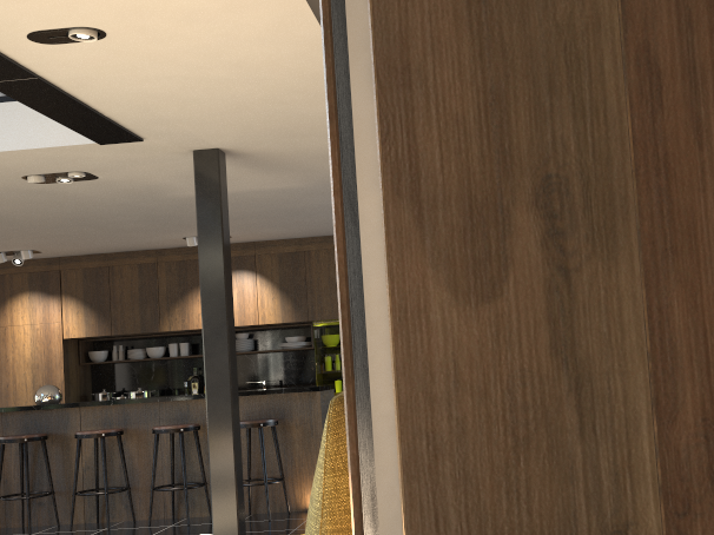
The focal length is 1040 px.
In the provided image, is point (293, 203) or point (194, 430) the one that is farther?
point (293, 203)

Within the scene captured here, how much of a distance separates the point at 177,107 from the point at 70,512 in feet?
14.9

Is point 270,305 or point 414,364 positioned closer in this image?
point 414,364

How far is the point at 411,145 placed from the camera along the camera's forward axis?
1.27 metres

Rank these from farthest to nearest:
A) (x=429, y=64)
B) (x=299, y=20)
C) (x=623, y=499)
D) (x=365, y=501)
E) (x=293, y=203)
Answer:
(x=293, y=203) > (x=299, y=20) > (x=365, y=501) > (x=429, y=64) > (x=623, y=499)

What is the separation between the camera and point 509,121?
4.11 feet

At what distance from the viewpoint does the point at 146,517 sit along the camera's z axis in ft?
29.5

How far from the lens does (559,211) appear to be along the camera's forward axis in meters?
1.23

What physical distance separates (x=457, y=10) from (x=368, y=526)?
0.68m

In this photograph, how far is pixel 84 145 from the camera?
680 cm

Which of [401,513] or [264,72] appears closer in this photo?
[401,513]

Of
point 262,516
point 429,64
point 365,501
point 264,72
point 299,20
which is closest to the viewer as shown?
point 429,64

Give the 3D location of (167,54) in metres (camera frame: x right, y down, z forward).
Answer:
(-0.89, -1.01, 5.03)

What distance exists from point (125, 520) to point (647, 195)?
27.6ft

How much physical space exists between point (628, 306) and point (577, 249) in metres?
0.09

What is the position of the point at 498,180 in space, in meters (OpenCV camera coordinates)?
(0.17, -0.10, 1.25)

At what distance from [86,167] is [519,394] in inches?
262

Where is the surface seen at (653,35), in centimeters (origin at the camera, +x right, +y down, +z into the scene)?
(35, -28, 124)

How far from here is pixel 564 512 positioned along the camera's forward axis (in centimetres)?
120

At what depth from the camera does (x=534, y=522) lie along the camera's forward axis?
1206mm

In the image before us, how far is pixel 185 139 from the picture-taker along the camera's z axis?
6790 mm

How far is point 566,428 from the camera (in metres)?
1.21

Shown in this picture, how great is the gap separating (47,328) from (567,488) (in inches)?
462
